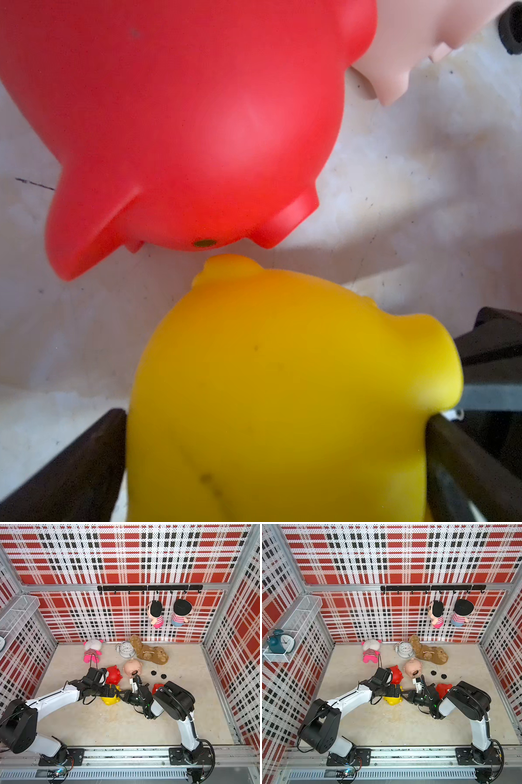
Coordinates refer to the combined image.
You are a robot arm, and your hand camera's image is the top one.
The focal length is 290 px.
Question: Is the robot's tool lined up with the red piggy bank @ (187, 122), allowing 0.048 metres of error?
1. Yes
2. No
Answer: 2

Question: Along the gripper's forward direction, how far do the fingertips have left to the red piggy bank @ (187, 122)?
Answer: 0.4 inches

